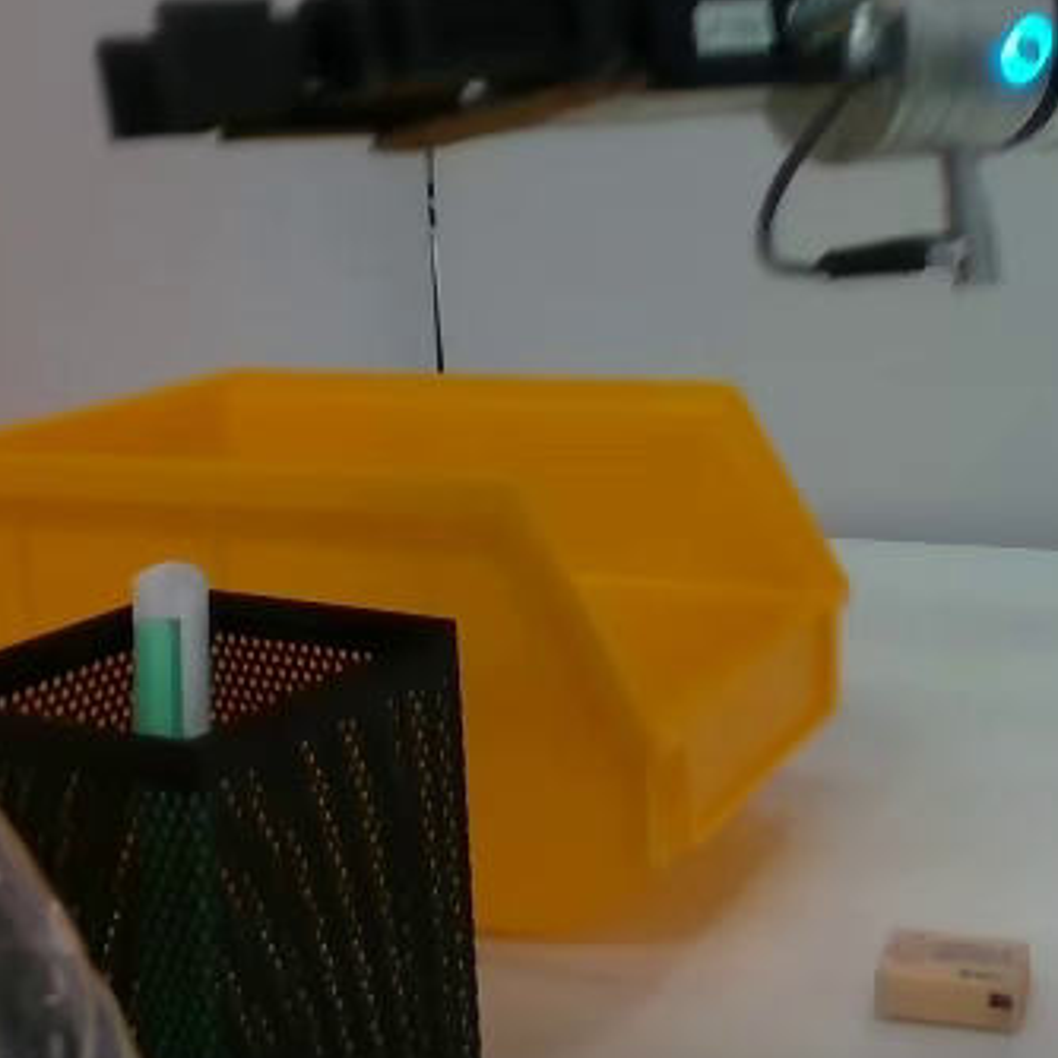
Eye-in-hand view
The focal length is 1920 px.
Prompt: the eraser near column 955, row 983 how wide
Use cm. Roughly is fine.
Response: That'd be about 2 cm.

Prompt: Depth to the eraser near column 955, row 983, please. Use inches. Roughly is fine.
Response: About 17 in from the camera.

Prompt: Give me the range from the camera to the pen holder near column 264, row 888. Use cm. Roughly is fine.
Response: The pen holder near column 264, row 888 sits about 32 cm away.

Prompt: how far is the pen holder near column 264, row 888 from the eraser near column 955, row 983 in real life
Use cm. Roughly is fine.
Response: Approximately 17 cm.

